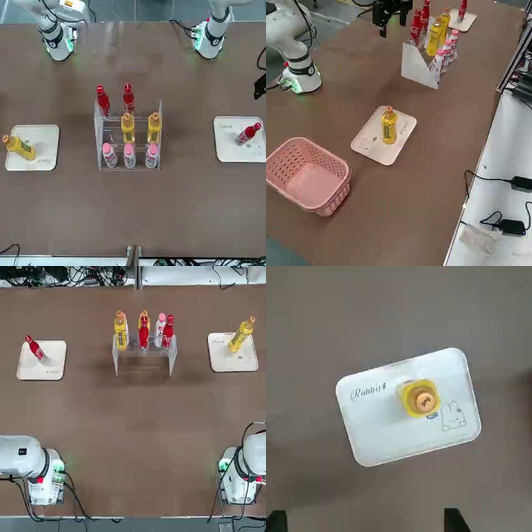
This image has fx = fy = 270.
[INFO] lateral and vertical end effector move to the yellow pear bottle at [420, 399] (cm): 6.5 right / 5.2 up
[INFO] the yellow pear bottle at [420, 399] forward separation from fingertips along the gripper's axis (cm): 26.2
